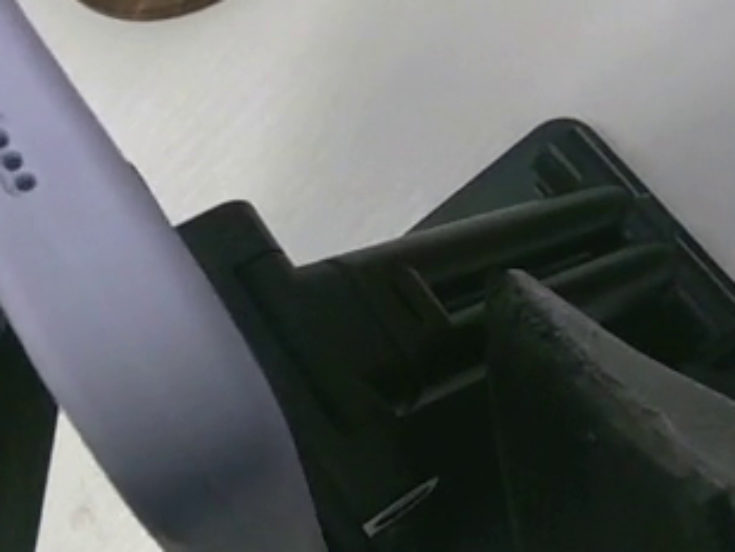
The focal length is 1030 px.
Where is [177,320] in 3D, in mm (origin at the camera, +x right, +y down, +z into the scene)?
(-13, 3, 69)

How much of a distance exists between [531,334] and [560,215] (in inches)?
2.65

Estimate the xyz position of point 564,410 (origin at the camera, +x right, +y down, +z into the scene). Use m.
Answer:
(0.021, 0.014, 0.112)

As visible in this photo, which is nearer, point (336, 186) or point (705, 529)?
point (705, 529)

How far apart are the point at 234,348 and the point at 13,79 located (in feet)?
0.09

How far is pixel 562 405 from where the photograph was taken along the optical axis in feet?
0.37

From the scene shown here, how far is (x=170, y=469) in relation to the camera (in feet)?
0.23

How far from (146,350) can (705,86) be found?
7.23 inches

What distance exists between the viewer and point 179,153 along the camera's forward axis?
260 mm

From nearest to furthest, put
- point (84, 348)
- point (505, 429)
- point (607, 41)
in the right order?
point (84, 348) < point (505, 429) < point (607, 41)

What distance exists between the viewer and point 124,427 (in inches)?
2.68

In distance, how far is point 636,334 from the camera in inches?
7.51

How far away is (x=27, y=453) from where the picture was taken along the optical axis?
126mm

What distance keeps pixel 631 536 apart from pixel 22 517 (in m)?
0.07

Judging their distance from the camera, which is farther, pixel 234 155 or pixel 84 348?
pixel 234 155

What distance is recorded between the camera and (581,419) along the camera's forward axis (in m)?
0.11

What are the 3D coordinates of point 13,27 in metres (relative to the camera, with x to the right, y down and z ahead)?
(-0.028, -0.020, 0.079)

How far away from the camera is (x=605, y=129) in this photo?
9.00 inches

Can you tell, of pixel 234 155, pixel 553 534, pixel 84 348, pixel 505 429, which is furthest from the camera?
pixel 234 155

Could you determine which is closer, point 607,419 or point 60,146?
point 60,146

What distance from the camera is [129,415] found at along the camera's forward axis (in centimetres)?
6.8

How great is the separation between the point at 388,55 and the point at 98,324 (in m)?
0.19

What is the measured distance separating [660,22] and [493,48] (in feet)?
0.12
